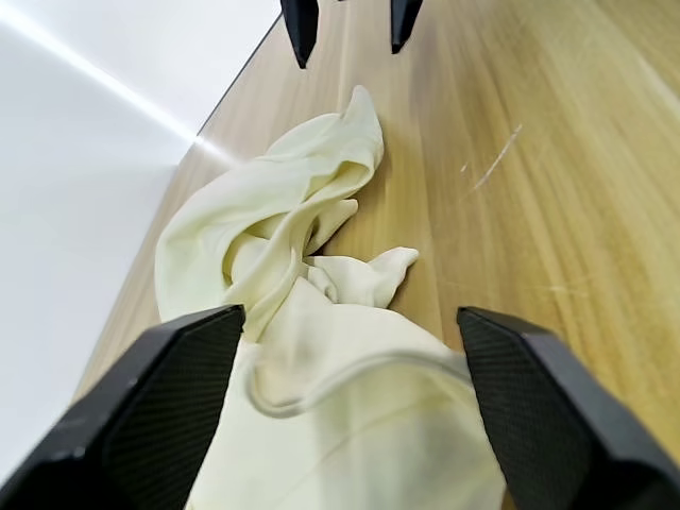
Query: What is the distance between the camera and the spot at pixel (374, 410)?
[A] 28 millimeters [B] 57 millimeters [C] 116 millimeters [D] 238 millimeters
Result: C
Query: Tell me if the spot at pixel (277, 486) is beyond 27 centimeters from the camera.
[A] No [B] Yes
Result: A
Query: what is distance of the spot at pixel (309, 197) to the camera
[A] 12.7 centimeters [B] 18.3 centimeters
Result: B
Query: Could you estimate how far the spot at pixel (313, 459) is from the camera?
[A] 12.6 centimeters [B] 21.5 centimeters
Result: A
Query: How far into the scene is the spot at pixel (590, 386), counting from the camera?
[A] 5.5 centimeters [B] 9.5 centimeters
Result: A
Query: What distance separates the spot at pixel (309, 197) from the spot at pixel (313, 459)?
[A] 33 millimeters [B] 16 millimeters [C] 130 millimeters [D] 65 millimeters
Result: C
